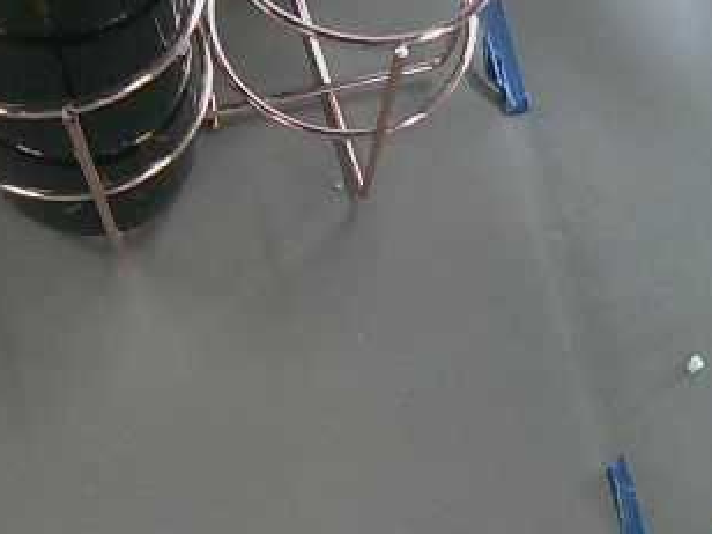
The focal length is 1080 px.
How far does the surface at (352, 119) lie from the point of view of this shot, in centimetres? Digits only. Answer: 40.4
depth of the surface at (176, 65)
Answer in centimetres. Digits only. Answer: 30.7
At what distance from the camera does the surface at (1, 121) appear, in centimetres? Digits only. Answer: 30.3
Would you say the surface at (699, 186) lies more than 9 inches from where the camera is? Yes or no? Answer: Yes.
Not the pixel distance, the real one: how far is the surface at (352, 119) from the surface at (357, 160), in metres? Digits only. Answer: 0.016
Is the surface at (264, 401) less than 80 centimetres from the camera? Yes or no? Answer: Yes.
